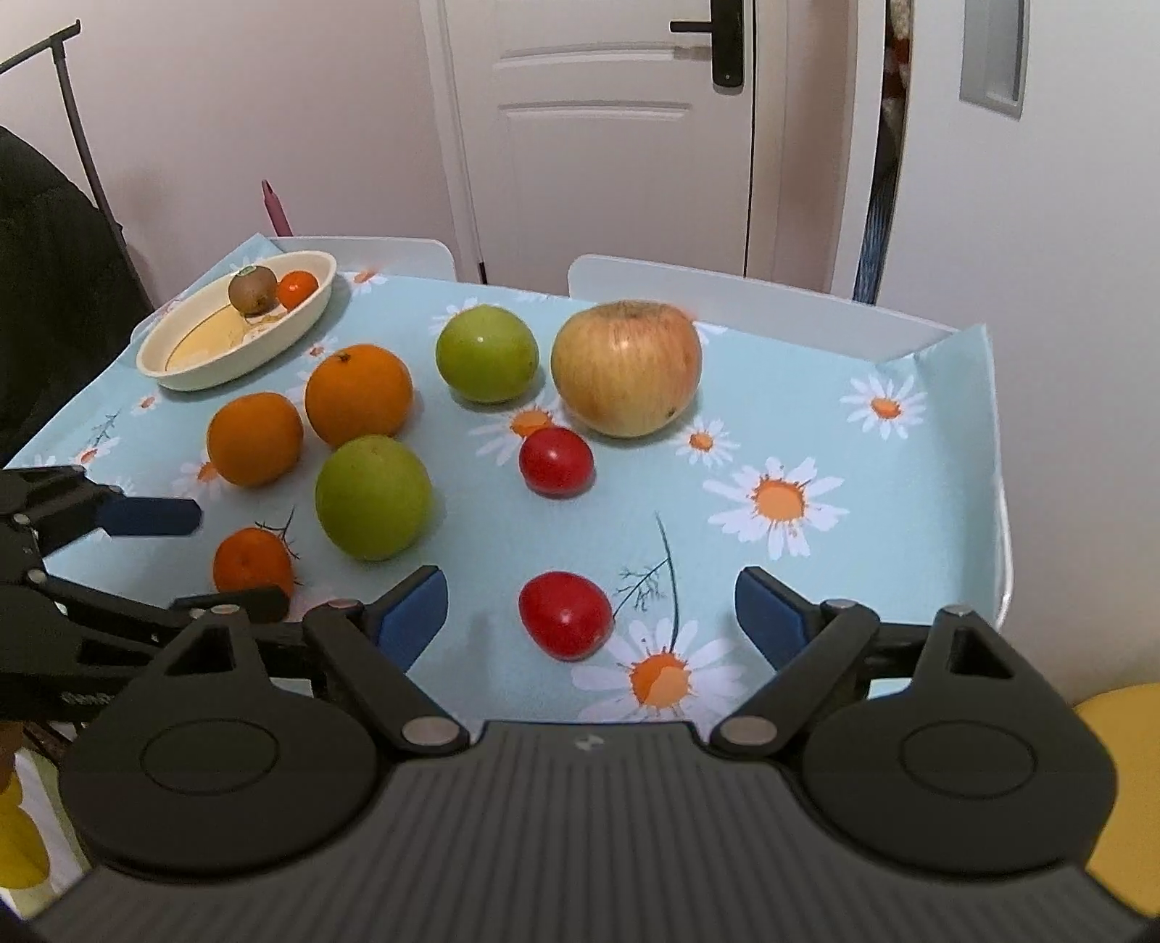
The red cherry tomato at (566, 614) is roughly 3.1cm across.
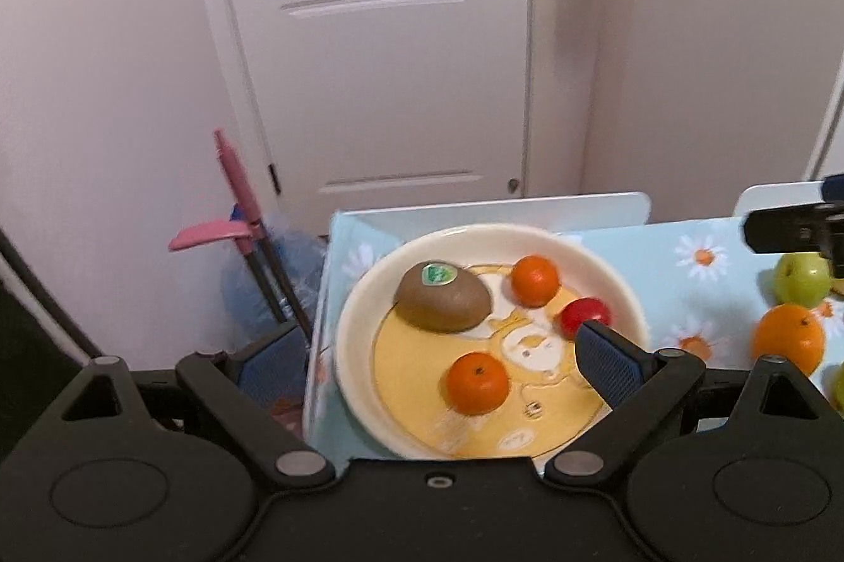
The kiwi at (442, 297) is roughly 6.7cm across.
